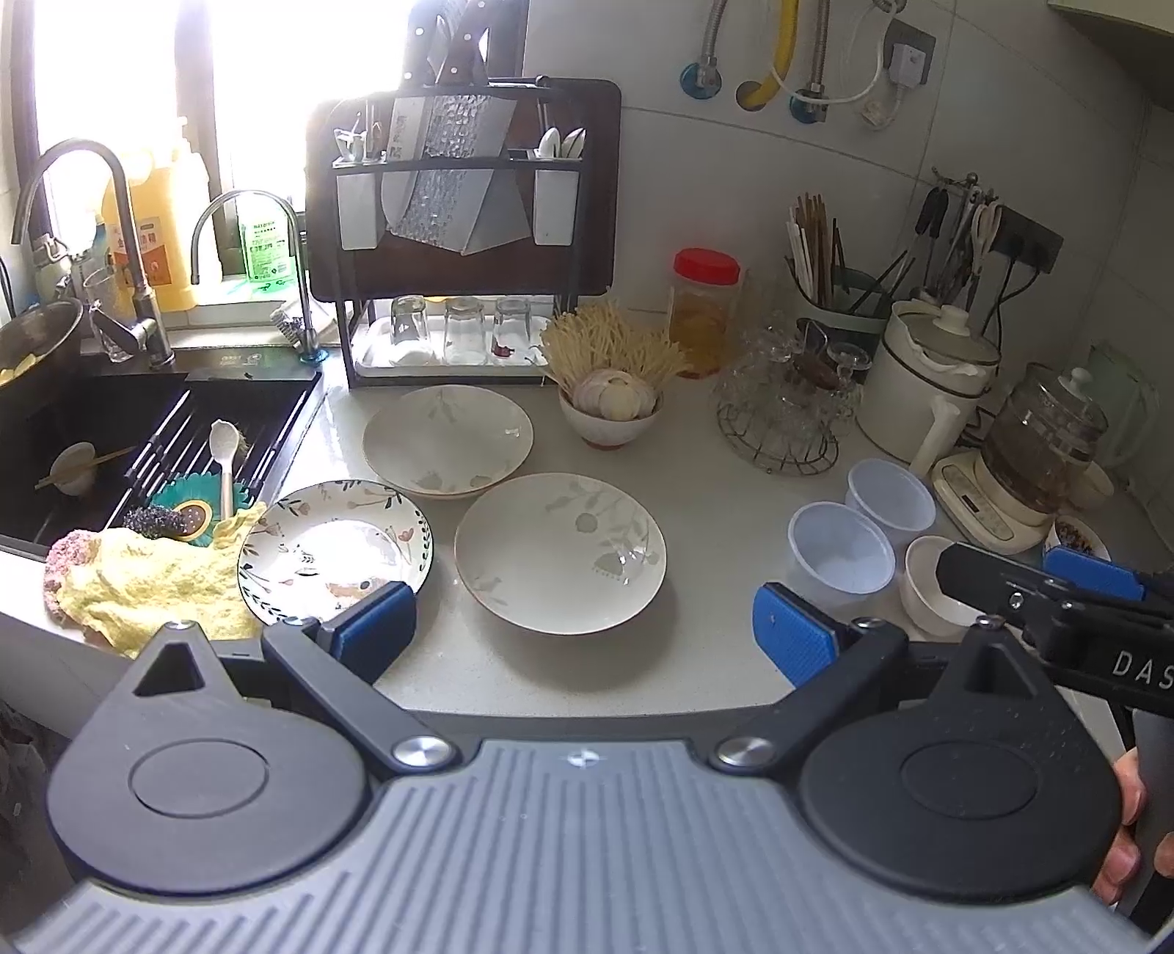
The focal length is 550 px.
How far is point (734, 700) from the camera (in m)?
0.41
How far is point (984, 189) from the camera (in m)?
0.67
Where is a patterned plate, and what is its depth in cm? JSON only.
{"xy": [334, 547], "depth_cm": 47.4}
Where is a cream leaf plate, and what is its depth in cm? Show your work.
Pixel: (562, 551)
Endpoints: (454, 554), (666, 554)
Size in the image = 666 - 454 = 212 px
Physical size ~ 18.5 cm
Distance = focal length * physical size / size in the image = 550 * 18.5 / 212 = 48.0 cm
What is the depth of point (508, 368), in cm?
70.1
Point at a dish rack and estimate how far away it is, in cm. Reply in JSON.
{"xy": [431, 163], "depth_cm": 50.9}
